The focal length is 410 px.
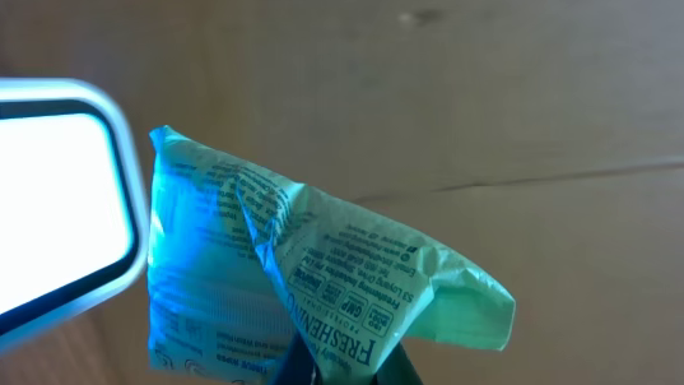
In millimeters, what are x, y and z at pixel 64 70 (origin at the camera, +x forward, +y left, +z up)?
(234, 158, 69)

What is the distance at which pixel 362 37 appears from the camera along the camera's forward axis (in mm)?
225

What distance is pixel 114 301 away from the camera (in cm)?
27.7

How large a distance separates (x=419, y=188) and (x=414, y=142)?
2.8cm

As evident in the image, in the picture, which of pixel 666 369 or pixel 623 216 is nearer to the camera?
pixel 623 216

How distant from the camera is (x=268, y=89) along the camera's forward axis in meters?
0.235

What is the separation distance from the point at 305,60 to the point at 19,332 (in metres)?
0.175

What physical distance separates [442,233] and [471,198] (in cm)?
2.9

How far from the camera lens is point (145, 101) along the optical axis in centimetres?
23.9

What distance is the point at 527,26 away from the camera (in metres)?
0.221

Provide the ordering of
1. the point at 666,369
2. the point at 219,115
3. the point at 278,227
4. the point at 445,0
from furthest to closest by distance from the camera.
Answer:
the point at 666,369 → the point at 219,115 → the point at 445,0 → the point at 278,227

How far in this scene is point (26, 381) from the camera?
0.712 feet

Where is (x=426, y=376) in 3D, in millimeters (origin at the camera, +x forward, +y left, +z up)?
(291, -59, -130)

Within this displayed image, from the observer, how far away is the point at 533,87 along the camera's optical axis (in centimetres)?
23.0

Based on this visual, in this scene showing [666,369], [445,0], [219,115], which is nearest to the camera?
[445,0]

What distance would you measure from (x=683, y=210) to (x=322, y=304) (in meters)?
0.271

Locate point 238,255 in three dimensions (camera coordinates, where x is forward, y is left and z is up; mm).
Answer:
(101, 25, -15)

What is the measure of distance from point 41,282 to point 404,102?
0.613 feet

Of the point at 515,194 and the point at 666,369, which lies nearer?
the point at 515,194

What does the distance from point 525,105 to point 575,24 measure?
0.158 feet

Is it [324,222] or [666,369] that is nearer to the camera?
[324,222]

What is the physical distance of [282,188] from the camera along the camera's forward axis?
4.08 inches

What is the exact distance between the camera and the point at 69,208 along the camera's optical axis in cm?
15.5
